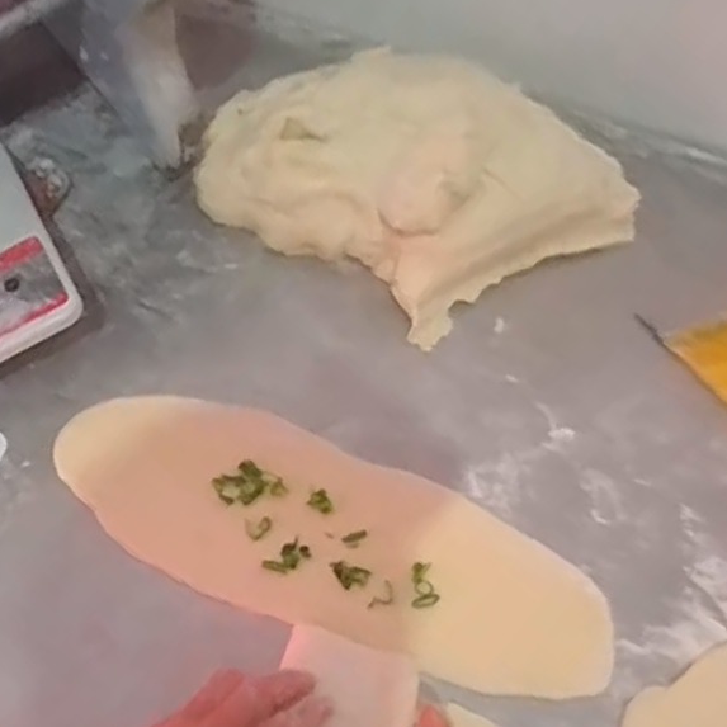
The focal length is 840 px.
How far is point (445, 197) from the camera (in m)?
0.52
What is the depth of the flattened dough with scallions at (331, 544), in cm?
52.8
